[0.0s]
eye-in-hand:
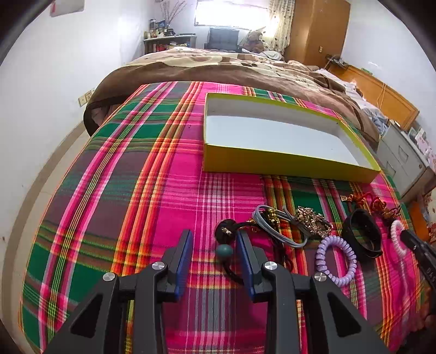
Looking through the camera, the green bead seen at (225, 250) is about 11.3 cm away.
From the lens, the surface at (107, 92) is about 54.0 cm away.
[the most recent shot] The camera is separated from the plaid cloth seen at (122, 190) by 14.7 cm.
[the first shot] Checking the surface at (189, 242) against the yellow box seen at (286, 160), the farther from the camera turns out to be the yellow box seen at (286, 160).
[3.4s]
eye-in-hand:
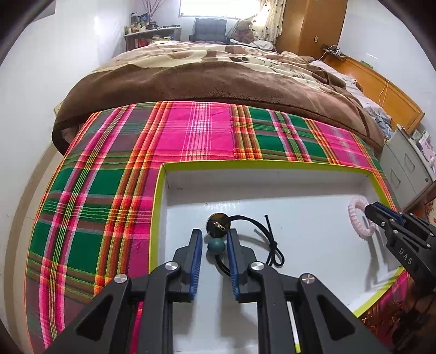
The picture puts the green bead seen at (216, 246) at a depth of 11.7 cm.
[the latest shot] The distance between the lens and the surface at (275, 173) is 15.2 cm.
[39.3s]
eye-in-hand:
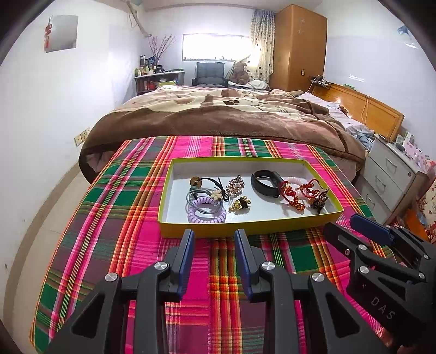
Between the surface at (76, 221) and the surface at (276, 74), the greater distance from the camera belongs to the surface at (276, 74).
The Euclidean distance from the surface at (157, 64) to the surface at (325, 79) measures 259.0 cm.
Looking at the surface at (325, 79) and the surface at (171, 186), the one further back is the surface at (325, 79).
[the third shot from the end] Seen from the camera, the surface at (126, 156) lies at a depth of 17.5 cm.
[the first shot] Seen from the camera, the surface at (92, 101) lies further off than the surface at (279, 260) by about 42.7 cm.
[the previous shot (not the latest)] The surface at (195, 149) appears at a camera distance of 19.1 cm.
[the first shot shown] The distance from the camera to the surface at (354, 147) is 22.8 cm.
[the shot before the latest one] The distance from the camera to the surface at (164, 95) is 45.1 cm.
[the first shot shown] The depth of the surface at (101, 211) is 13.0 cm.
